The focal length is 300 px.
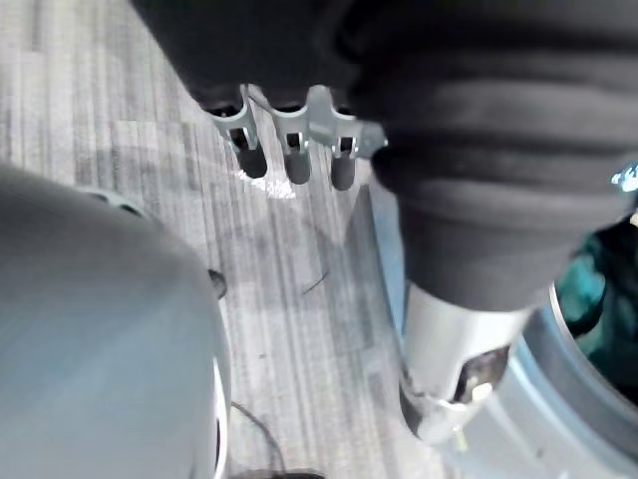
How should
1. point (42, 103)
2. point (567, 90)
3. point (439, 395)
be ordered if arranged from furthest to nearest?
point (42, 103) → point (439, 395) → point (567, 90)

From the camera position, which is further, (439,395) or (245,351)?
(245,351)

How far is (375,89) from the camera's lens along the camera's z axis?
49mm

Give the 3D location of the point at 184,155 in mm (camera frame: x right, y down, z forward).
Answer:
(-262, -175, 560)

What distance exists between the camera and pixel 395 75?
0.149ft

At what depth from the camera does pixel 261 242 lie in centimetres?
58.1

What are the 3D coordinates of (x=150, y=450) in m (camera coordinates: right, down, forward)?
(-0.072, 0.083, 0.124)

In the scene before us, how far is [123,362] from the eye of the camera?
0.120m

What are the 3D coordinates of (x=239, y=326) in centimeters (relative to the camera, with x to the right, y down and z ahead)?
(-15.6, 13.9, 54.5)

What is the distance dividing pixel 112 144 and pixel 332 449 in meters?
0.676

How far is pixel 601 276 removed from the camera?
1.082ft

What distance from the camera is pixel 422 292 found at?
0.061m

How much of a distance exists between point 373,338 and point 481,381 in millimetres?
586

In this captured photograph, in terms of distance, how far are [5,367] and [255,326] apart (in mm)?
482

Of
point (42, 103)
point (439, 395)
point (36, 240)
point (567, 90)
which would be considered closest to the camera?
point (567, 90)

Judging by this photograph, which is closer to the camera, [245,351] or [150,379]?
[150,379]

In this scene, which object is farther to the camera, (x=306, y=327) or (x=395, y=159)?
(x=306, y=327)

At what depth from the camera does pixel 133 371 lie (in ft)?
0.406

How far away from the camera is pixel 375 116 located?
2.06 inches

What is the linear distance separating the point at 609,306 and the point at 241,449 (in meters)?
0.561

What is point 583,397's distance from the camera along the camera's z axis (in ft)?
1.001

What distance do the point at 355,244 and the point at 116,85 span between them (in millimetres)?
533

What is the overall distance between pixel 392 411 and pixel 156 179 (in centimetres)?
63.4
